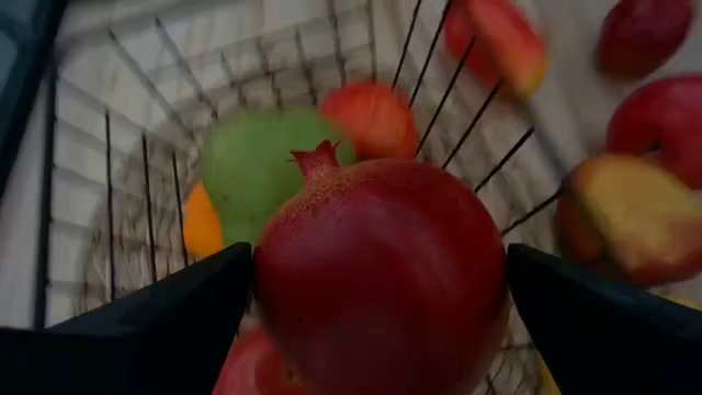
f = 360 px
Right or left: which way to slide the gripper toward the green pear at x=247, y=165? left
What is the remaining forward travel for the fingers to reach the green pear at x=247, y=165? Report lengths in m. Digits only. 0.070
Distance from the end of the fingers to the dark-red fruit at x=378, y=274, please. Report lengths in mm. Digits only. 27
